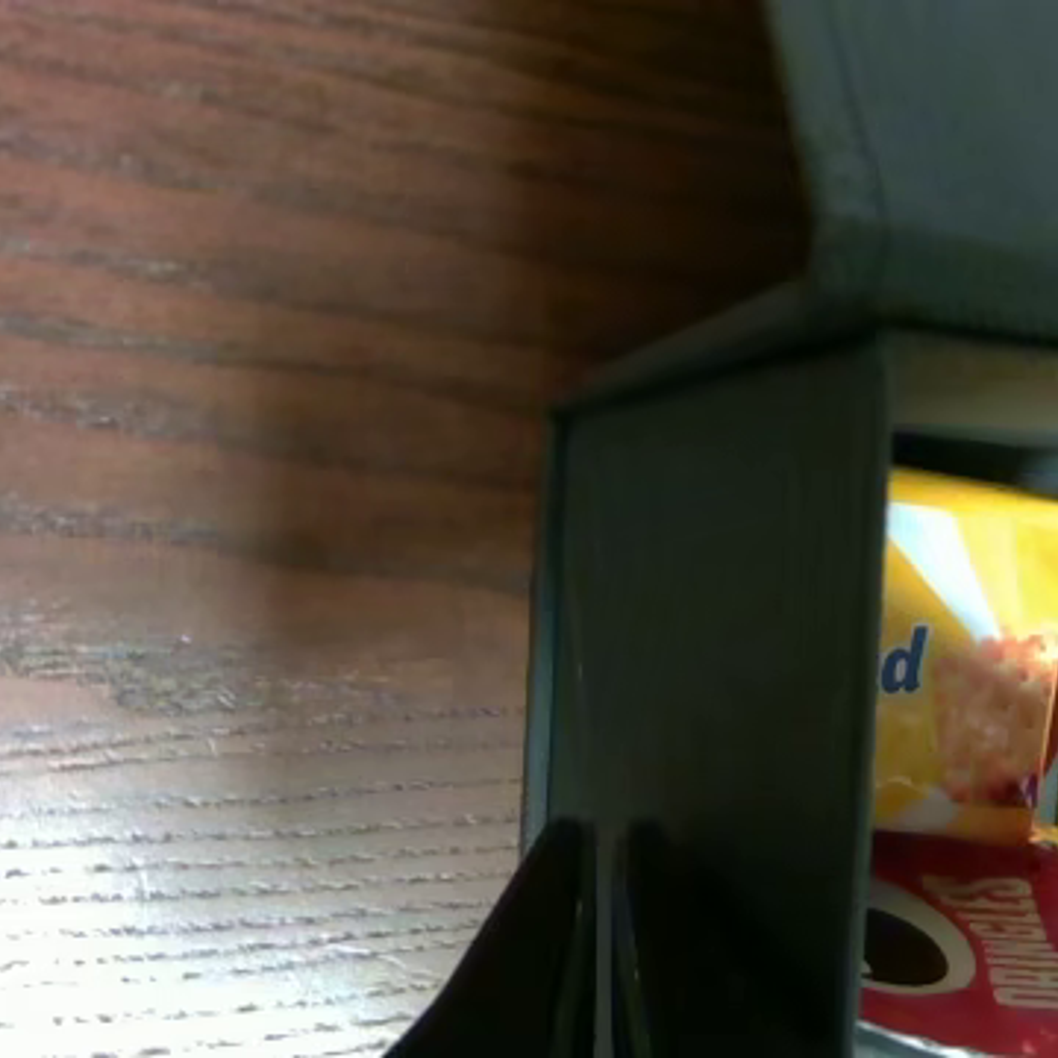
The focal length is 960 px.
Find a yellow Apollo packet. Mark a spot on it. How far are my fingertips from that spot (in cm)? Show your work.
Where the fingertips would meet: pixel (591, 867), depth ~ 9.5 cm
Yellow Apollo packet: pixel (983, 539), depth ~ 12.5 cm
Ahead = object depth - fingertip depth = 12.5 - 9.5 = 3.0 cm
Right of the fingertips ~ 5.1 cm
Down from the fingertips ~ -3.2 cm
Straight-line distance = sqrt(ahead**2 + right**2 + down**2) = sqrt(3.0**2 + 5.1**2 + (-3.2)**2) = 6.7 cm
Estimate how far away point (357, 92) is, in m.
0.13
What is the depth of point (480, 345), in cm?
13.8
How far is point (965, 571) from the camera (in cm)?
12.5
